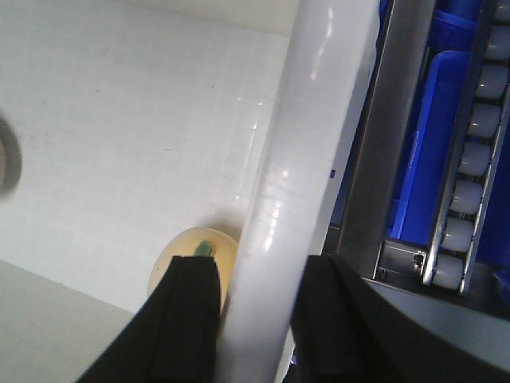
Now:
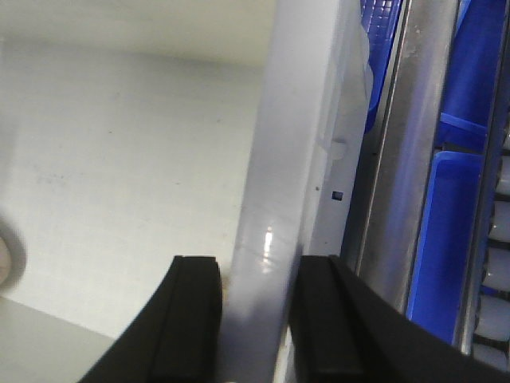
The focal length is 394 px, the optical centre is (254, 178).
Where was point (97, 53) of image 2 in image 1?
out of view
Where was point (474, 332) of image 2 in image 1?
[457, 171]
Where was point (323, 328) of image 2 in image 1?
on the gripper
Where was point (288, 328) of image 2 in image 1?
on the gripper
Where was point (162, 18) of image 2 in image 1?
out of view
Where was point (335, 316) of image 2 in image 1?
on the gripper
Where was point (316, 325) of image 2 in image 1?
on the gripper
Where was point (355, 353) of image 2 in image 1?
on the gripper
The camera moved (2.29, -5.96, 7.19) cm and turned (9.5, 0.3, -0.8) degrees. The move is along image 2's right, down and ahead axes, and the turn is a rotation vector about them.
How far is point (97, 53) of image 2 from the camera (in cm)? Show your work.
Match in image 1: out of view, so can't triangulate
Depth by eye ≈ 37.0 cm
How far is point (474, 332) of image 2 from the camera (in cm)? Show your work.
Match in image 1: (457, 171)
Lens distortion: small
Corrected for the turn = (457, 171) rotated by (-9.5, -0.3, 0.8) degrees = (456, 240)
Disparity in y = 240 − 332 = -92 px
Pixels from centre = 240 − 178 = 62 px
Depth = (focal length × move down − pixels from centre × move ahead) / disparity = (394 × (-5.96) − 62 × 7.19) / (-92) = (-2348.24 − 445.78) / (-92) = -2794.02 / (-92) = 30.4 cm
